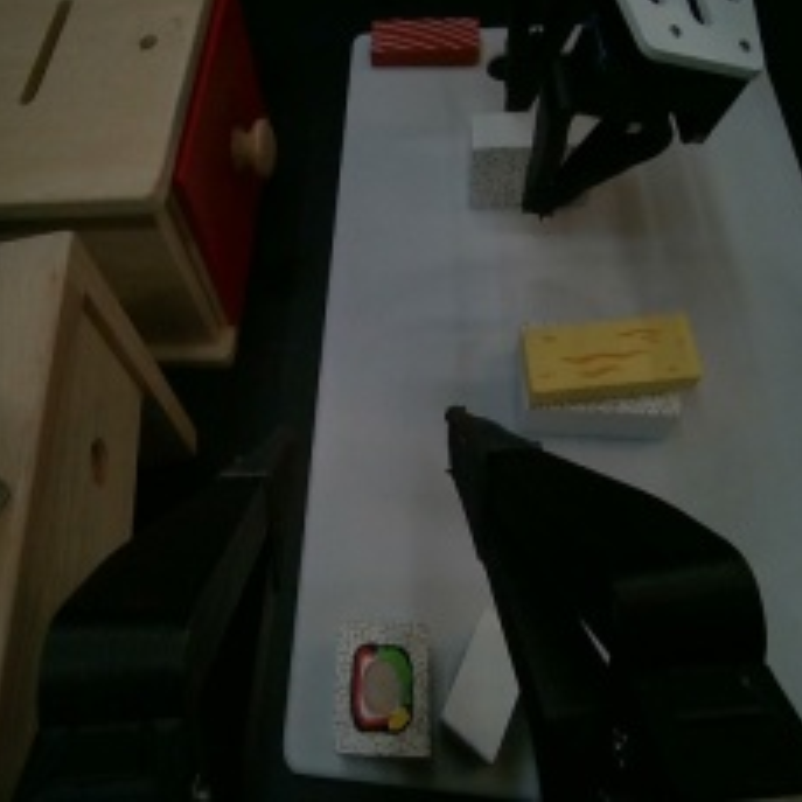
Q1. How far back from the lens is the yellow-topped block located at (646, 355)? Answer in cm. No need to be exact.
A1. I'd estimate 24cm.

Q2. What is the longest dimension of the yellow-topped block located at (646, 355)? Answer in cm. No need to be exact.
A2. I make the yellow-topped block located at (646, 355) about 7cm.

